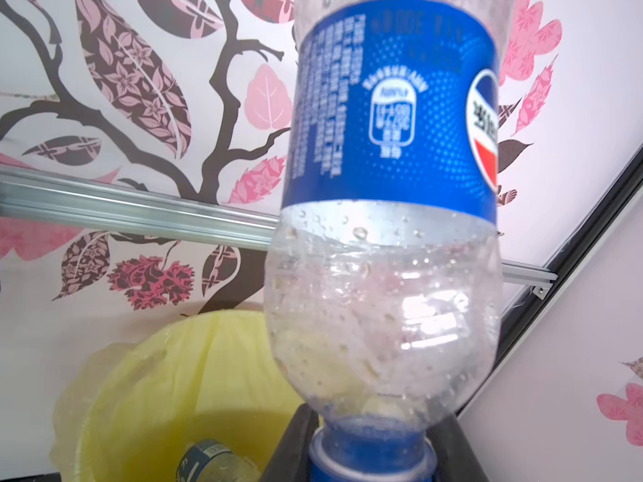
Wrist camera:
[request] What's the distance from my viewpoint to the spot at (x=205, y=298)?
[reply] 44.6 centimeters
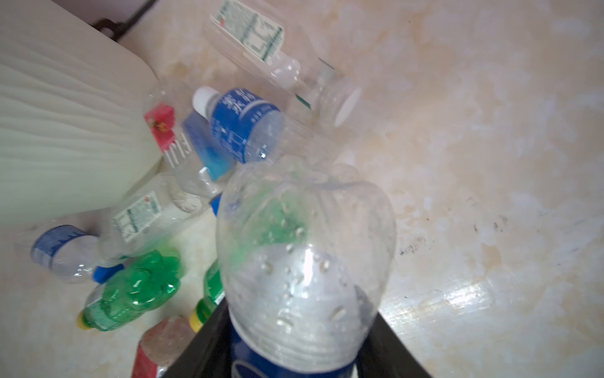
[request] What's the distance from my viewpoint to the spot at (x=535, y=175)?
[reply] 17.9 centimeters
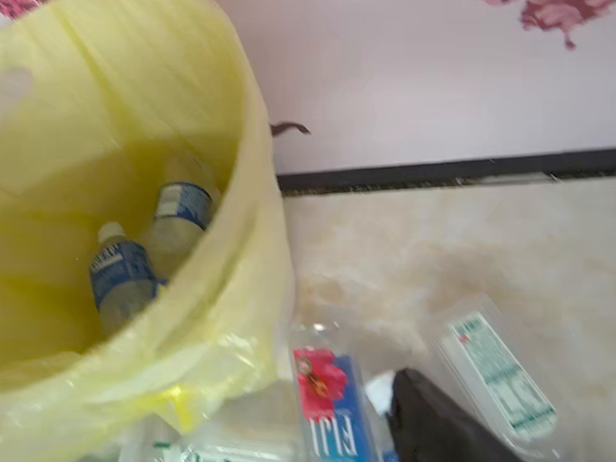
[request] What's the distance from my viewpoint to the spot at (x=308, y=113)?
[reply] 46.9 centimeters
